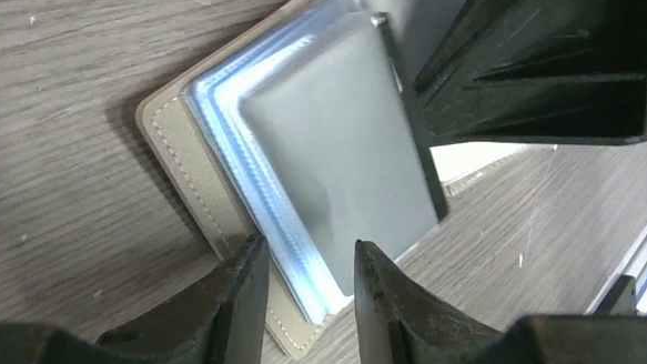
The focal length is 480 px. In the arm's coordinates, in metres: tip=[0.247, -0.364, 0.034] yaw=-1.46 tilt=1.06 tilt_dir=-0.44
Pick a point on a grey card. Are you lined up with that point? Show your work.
Grey card: pixel (336, 135)
Spot straight below the gripper: (299, 247)
Offset right in the image: about 0.007 m
Offset up in the image: about 0.035 m
Image right, in the arm's axes = (cos(yaw), sin(yaw)) = (cos(-1.46), sin(-1.46)) = (0.111, -0.994)
Image up, in the arm's axes = (-sin(yaw), cos(yaw)) = (0.994, 0.111)
Move = offset right * image right + offset up * image up = 0.007 * (0.111, -0.994) + 0.035 * (0.994, 0.111) = (0.036, -0.003) m
Goal = tip + move = (0.247, -0.364) + (0.036, -0.003) = (0.283, -0.367) m
Length of the move = sqrt(0.036^2 + (-0.003)^2) = 0.036 m
Lined up (within 0.02 m)? 0.036 >= 0.02, so no
